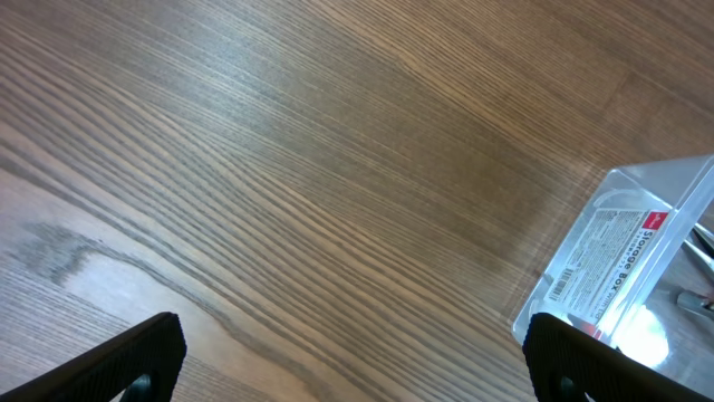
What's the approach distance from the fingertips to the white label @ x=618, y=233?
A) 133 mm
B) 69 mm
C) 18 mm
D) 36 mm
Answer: A
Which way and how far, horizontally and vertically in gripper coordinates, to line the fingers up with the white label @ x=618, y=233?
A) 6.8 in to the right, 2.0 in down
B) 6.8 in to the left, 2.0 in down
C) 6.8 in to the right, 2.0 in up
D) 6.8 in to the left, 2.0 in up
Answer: A
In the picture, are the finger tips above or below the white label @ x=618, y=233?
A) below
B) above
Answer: A
